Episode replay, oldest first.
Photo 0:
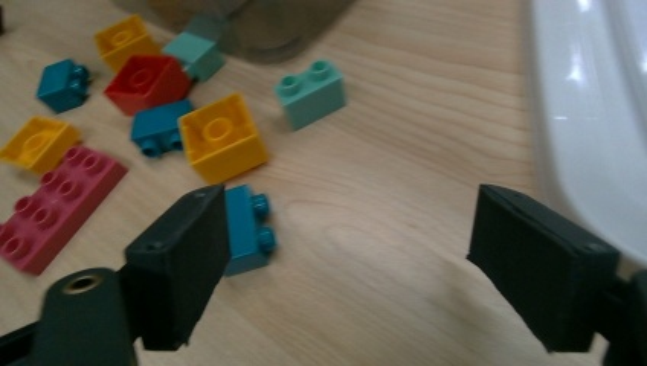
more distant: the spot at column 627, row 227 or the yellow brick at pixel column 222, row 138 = yellow brick at pixel column 222, row 138
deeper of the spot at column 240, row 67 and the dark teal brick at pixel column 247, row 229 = spot at column 240, row 67
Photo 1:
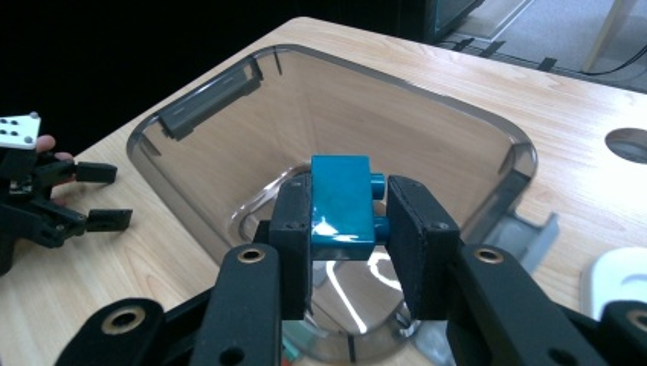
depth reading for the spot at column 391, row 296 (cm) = 26.0
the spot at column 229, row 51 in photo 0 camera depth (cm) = 20.1
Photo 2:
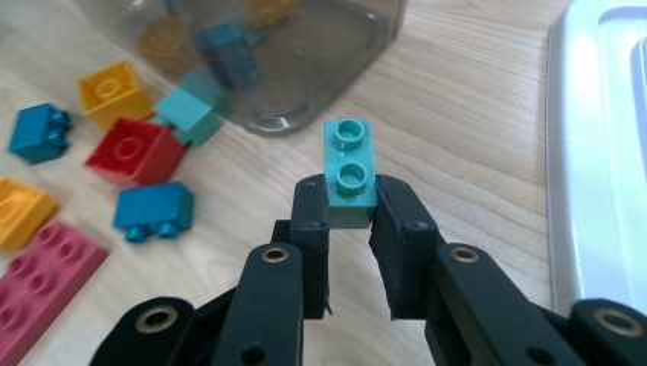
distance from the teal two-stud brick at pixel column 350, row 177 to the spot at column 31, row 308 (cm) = 15.0
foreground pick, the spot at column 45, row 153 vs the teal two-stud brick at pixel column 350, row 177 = teal two-stud brick at pixel column 350, row 177
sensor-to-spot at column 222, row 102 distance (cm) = 16.4
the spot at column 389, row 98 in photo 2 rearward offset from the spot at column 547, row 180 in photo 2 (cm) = 3.5
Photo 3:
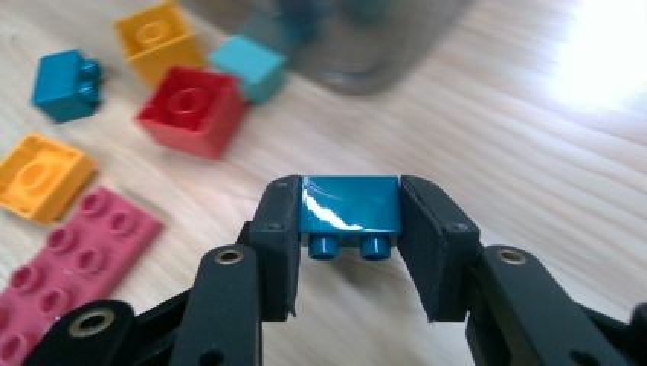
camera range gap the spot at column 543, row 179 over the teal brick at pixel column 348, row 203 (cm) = 4.5
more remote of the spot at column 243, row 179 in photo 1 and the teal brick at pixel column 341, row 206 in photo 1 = spot at column 243, row 179 in photo 1
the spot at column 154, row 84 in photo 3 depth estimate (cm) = 16.2
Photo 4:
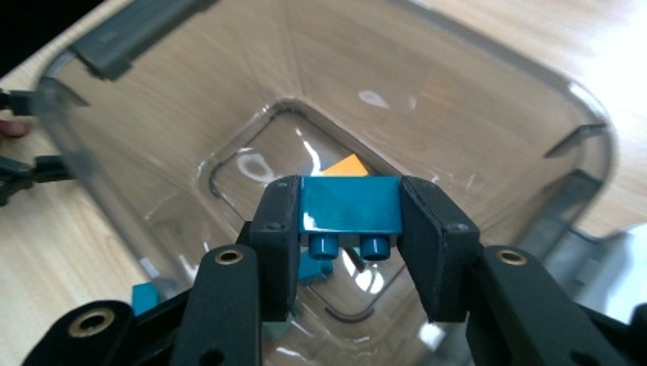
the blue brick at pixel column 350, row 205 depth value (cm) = 8.7
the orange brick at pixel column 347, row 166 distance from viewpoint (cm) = 22.6
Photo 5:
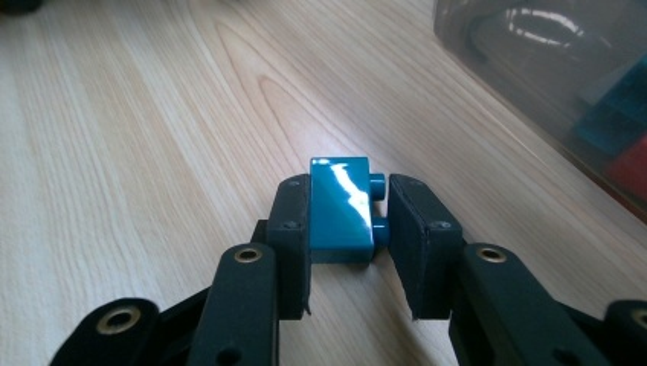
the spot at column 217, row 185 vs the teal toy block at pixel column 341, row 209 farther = spot at column 217, row 185
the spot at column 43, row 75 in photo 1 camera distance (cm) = 67.3
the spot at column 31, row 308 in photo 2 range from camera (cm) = 14.2
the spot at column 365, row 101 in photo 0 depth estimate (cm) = 17.1
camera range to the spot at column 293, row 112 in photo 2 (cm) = 16.4
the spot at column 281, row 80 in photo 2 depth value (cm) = 14.1
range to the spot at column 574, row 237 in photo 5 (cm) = 10.8
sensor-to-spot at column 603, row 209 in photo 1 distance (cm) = 27.8
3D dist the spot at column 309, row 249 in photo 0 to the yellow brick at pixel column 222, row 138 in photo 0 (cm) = 6.1
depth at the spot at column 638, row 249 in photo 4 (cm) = 20.7
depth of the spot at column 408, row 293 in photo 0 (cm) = 11.9
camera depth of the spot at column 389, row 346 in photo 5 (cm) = 9.5
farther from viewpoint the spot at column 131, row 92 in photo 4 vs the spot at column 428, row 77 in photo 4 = spot at column 131, row 92 in photo 4
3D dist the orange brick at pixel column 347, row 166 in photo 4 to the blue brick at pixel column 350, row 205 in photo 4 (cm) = 14.1
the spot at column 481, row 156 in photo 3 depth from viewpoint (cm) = 13.7
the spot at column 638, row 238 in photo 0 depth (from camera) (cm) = 10.6
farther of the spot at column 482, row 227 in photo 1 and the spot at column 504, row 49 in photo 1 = spot at column 504, row 49 in photo 1
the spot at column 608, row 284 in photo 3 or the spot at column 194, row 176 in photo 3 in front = spot at column 608, row 284 in photo 3
